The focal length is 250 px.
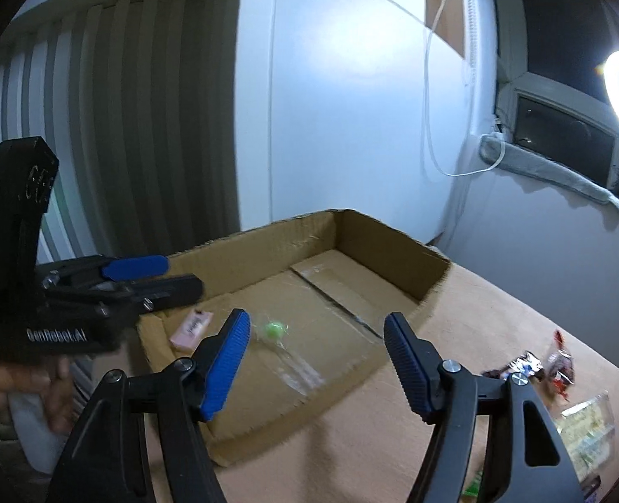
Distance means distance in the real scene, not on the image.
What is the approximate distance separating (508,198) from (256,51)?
68.8 cm

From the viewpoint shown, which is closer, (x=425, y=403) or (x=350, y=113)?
(x=425, y=403)

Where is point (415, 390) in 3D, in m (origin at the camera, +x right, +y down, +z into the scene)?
(0.035, 0.046, 0.070)

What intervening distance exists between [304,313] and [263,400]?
0.323ft

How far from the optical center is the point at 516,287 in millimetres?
556

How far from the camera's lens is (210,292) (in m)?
0.243

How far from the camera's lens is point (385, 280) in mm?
285

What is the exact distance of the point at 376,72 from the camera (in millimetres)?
275

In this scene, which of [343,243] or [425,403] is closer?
[425,403]

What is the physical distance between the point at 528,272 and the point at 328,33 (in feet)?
2.419

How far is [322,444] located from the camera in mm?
134

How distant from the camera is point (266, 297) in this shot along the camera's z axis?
0.257 meters

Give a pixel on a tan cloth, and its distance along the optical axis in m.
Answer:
[354,451], 0.129 m

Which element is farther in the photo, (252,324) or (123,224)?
(123,224)

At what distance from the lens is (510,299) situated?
0.836ft

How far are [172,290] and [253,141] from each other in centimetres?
15.6

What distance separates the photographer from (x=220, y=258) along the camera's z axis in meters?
0.239

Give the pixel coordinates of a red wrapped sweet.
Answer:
(563, 363)

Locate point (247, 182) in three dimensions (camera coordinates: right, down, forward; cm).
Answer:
(-6.0, -6.6, 23.0)
